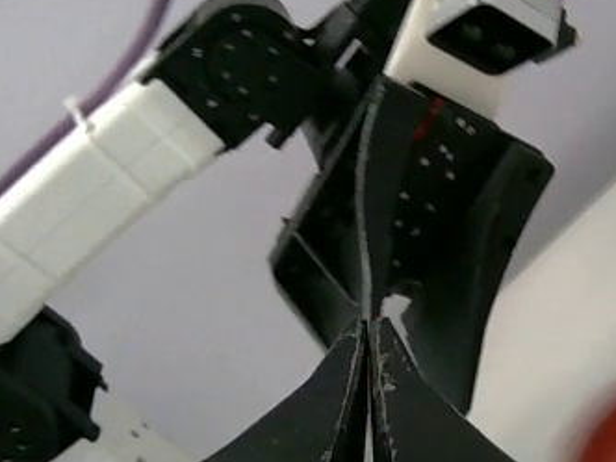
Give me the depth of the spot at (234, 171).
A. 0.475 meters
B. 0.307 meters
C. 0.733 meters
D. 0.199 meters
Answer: C.
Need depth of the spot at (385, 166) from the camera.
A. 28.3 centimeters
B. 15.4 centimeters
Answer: A.
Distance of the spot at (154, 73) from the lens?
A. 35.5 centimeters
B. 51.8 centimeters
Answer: A.
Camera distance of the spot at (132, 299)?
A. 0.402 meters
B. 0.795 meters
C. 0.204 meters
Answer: B.
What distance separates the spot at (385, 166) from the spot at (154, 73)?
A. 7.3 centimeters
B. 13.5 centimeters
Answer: B.
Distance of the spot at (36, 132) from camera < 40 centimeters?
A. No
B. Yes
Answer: A.
